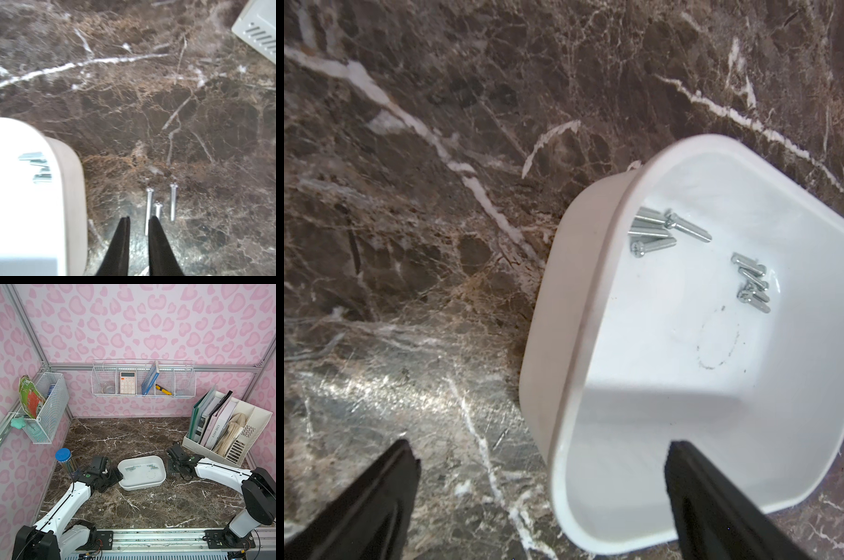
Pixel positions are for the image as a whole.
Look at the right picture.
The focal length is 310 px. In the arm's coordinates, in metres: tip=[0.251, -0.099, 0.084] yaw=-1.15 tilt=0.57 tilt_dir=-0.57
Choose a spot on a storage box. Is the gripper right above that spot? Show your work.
Storage box: pixel (543, 339)
Spot straight below the gripper: (476, 363)
Error right in the picture ≈ 0.024 m
Error up in the picture ≈ 0.017 m
Picture right, in the arm's axes = (cos(yaw), sin(yaw)) = (cos(-1.15), sin(-1.15)) = (0.408, -0.913)
Picture up, in the arm's axes = (-sin(yaw), cos(yaw)) = (0.913, 0.408)
Move = error right · picture right + error up · picture up = 0.024 · (0.408, -0.913) + 0.017 · (0.913, 0.408) = (0.025, -0.015) m
Target = tip + move = (0.251, -0.099) + (0.025, -0.015) = (0.276, -0.114) m
Length of the move = √(0.025² + (-0.015)²) = 0.029 m
Lined up (within 0.02 m)? 0.029 ≥ 0.02, so no
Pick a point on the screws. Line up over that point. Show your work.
Screws: pixel (662, 232)
Spot straight below the gripper: (476, 363)
Error right in the picture ≈ 0.116 m
Error up in the picture ≈ 0.060 m
Picture right, in the arm's axes = (cos(yaw), sin(yaw)) = (cos(-1.15), sin(-1.15)) = (0.408, -0.913)
Picture up, in the arm's axes = (-sin(yaw), cos(yaw)) = (0.913, 0.408)
Move = error right · picture right + error up · picture up = 0.116 · (0.408, -0.913) + 0.060 · (0.913, 0.408) = (0.102, -0.081) m
Target = tip + move = (0.251, -0.099) + (0.102, -0.081) = (0.353, -0.180) m
Length of the move = √(0.102² + (-0.081)²) = 0.130 m
Lined up to begin with (within 0.02 m)? 0.130 ≥ 0.02, so no
